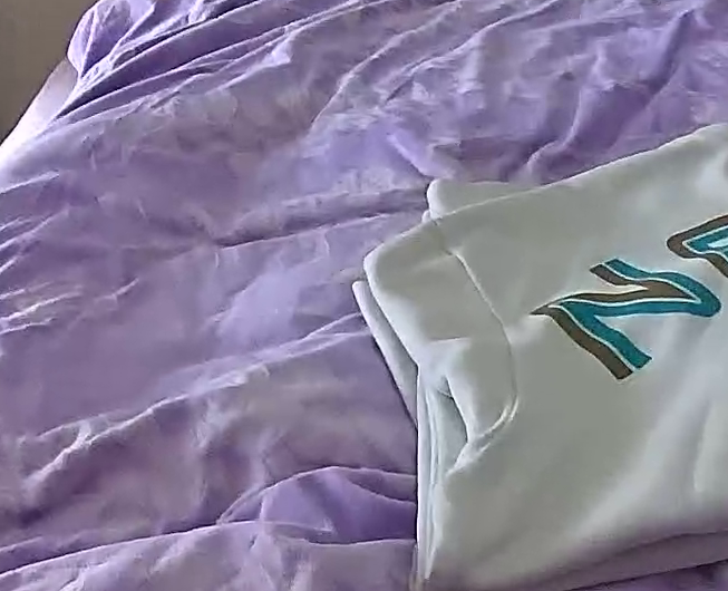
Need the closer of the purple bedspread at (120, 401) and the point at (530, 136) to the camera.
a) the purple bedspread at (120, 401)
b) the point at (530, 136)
a
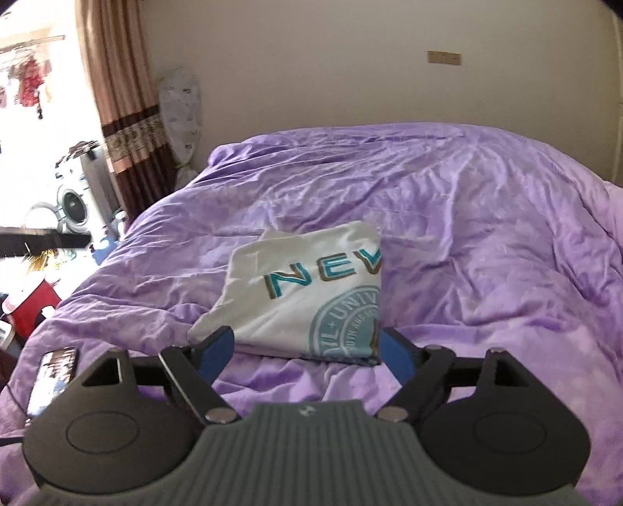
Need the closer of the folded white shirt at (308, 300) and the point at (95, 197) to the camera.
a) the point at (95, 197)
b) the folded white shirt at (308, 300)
b
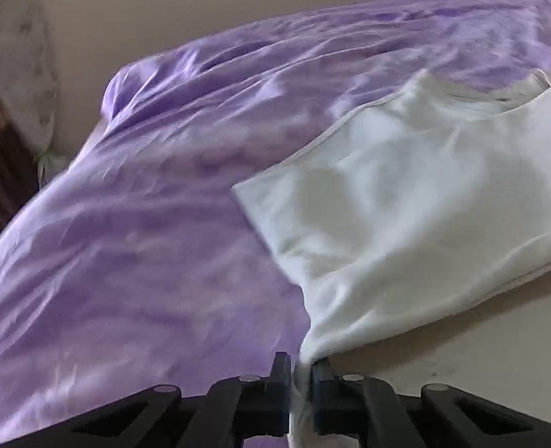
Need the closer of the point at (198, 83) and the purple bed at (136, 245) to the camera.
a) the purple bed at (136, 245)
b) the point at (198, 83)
a
